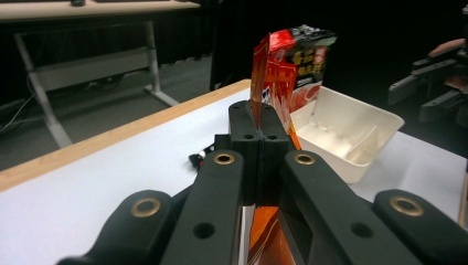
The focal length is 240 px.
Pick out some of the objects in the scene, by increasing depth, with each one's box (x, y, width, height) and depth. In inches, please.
white desk: [0, 81, 467, 184], 12.9 in
small black object: [189, 144, 25, 25], 16.0 in
white plastic container: [291, 86, 113, 97], 19.4 in
white desk: [0, 0, 200, 148], 55.8 in

